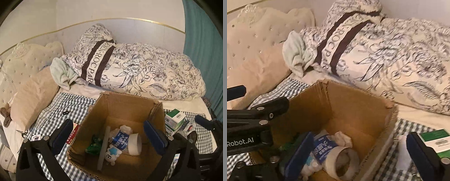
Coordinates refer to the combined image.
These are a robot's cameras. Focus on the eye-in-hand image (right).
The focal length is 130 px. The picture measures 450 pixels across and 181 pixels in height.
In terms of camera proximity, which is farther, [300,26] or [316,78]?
[300,26]

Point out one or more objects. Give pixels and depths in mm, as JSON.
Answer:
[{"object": "green-and-white carton", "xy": [439, 141], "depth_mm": 223}]

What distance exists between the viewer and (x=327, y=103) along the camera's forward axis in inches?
16.25

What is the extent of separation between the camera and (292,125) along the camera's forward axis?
336mm

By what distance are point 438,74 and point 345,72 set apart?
342 millimetres

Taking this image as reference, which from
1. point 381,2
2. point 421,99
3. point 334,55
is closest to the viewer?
point 421,99

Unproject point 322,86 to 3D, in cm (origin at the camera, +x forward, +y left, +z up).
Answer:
(37.9, 4.6, 1.2)

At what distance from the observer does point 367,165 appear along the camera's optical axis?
18.1 cm

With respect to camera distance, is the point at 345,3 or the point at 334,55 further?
the point at 345,3

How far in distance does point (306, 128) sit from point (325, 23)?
2.253 feet

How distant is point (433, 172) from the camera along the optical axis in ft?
0.18

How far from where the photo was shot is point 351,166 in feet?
0.92

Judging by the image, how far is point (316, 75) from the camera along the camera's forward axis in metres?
0.73

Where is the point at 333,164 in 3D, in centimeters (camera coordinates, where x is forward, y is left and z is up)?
(24.3, 1.5, -14.8)

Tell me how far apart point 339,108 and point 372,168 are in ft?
0.71

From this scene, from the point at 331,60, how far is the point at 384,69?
0.706ft

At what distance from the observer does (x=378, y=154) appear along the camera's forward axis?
212mm

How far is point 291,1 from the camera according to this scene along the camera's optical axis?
52.15 inches
